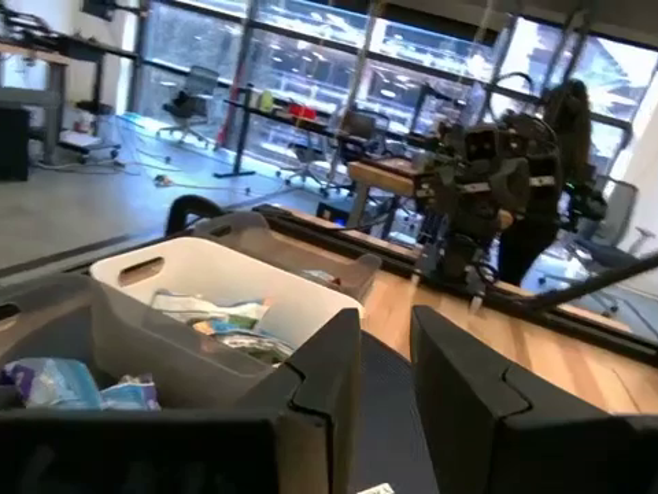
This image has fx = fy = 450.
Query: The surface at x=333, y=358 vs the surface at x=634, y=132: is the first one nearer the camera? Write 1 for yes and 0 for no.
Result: 1
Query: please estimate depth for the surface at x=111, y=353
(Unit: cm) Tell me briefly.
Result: Maybe 33 centimeters.
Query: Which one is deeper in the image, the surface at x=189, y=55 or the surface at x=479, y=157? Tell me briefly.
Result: the surface at x=189, y=55
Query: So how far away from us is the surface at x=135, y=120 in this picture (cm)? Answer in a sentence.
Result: It's about 513 centimeters away.
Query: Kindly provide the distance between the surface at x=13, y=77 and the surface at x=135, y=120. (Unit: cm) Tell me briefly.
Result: Around 176 centimeters.
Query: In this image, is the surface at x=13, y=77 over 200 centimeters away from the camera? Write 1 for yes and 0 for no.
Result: 1
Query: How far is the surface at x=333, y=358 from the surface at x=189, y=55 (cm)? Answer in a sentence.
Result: I get 540 centimeters.
